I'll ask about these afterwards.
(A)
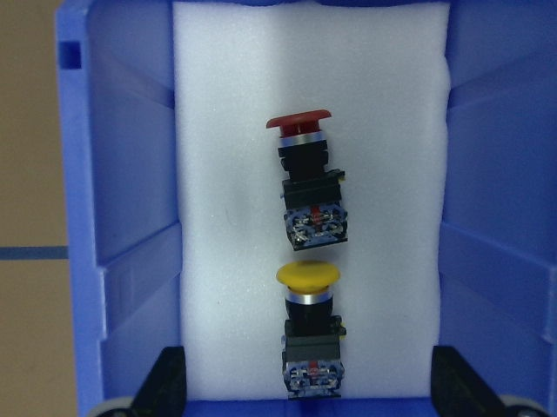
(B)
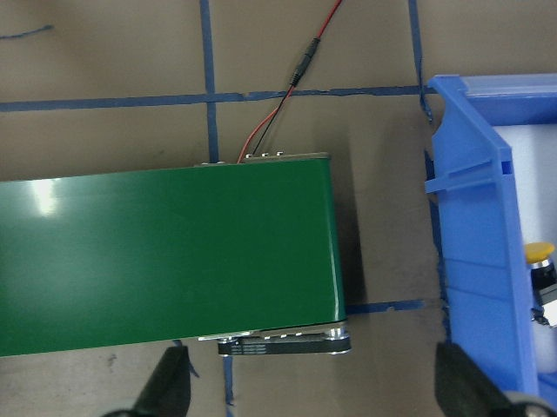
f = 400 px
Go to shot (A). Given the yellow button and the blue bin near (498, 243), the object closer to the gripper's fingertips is the yellow button.
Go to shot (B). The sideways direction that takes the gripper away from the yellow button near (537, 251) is left.
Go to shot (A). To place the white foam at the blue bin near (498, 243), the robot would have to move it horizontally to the right in the image.
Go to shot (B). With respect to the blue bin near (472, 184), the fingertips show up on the left side of the frame.
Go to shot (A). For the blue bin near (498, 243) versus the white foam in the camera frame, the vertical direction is down.
